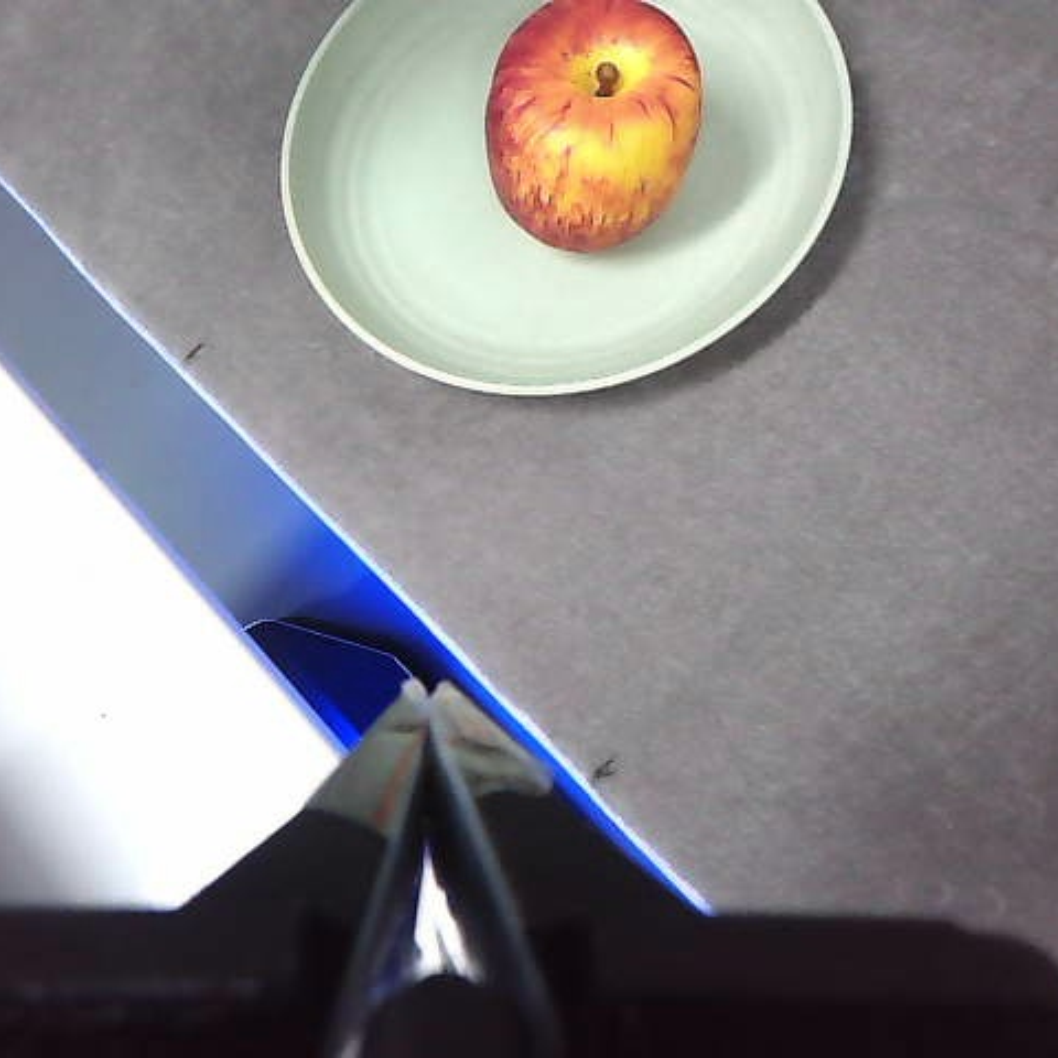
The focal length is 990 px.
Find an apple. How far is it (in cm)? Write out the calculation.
Location: (596, 87)
Edge pixels: (486, 125), (699, 125)
Size in pixels = 699 - 486 = 213 px
Real size ≈ 6.6 cm
Distance from the camera = focal length × real size / size in pixels = 990 × 6.6 / 213 = 30.7 cm
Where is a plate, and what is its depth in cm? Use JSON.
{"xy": [408, 247], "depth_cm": 37.4}
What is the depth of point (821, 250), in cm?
34.7
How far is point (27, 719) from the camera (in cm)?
37.1
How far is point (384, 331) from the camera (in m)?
0.35
